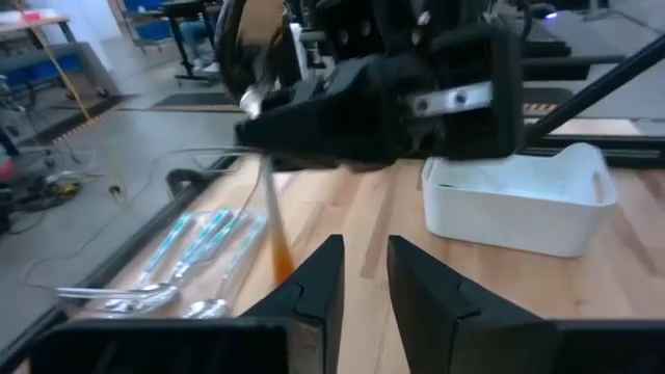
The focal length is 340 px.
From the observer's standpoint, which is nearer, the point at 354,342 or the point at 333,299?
the point at 333,299

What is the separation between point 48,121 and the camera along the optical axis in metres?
3.565

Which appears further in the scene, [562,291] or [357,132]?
[562,291]

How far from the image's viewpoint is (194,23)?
13.646 ft

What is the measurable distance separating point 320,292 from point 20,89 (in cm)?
410.1

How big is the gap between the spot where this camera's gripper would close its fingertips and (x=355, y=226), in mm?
363

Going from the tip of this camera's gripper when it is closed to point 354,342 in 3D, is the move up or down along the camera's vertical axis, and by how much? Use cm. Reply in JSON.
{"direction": "down", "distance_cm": 13.0}

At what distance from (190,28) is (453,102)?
4855 mm

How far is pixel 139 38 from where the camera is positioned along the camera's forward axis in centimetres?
508.3

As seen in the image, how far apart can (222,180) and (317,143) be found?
0.485 metres

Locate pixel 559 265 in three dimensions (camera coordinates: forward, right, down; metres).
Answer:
(0.372, 0.250, 0.084)

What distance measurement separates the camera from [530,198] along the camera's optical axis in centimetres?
35.0

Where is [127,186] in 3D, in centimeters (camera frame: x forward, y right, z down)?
(243.6, -151.8, -2.6)

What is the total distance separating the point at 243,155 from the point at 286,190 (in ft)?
0.568

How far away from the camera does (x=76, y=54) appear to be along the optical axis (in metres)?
4.071

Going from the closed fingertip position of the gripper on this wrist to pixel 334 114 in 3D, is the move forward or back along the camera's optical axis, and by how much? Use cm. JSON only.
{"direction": "forward", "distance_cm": 6.8}

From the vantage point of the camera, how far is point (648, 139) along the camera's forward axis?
20.53 inches

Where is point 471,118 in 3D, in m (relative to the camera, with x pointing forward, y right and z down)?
(0.169, 0.068, -0.036)

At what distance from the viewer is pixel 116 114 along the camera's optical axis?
12.502 ft

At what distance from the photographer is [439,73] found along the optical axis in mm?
173

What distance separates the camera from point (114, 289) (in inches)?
16.11

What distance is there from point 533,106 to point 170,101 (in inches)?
158.92

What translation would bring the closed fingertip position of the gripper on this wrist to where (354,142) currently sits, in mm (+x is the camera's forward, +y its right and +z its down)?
(73, 0, -45)

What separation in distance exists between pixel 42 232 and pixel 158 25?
4085 mm

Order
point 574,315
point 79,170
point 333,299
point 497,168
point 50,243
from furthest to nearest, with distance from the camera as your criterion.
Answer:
point 79,170
point 50,243
point 497,168
point 574,315
point 333,299

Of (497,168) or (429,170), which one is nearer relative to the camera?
(429,170)

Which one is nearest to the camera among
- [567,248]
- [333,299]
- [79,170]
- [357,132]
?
[333,299]
